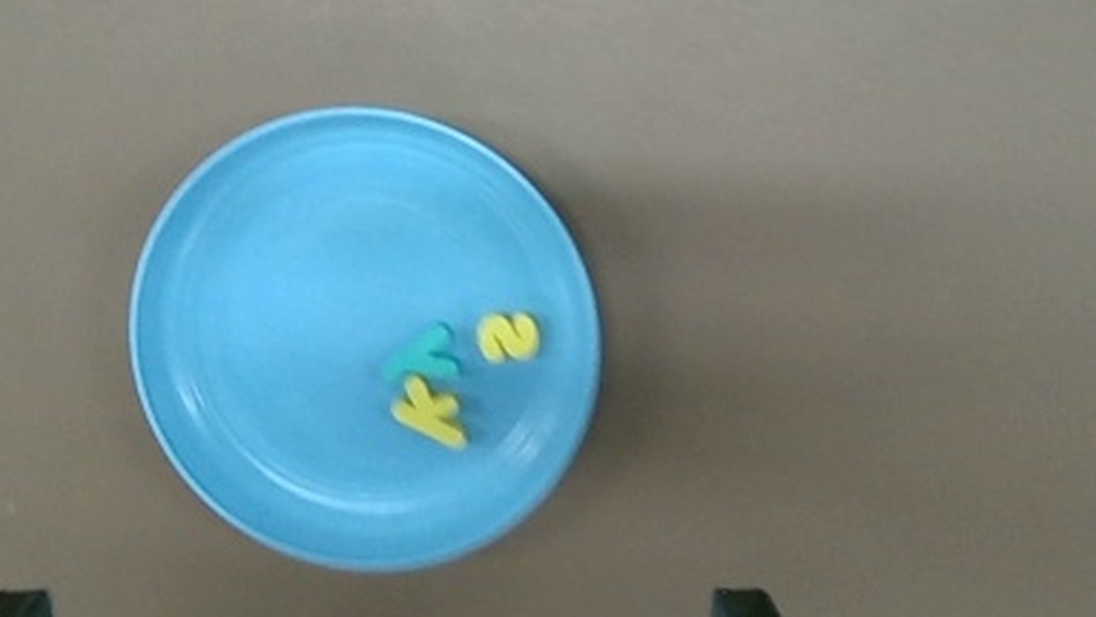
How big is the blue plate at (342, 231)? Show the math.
True size: about 19.7 cm
Edges: (133, 340), (598, 340)
Size in the image = 598 - 133 = 465 px
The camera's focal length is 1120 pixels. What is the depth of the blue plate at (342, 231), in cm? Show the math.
Distance = focal length * true size / size in the image = 1120 * 19.7 / 465 = 47.4 cm
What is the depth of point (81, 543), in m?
0.515
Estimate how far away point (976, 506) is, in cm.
47.2
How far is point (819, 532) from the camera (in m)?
0.480
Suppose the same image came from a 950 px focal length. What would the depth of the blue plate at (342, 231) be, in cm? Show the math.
Distance = focal length * true size / size in the image = 950 * 19.7 / 465 = 40.2 cm
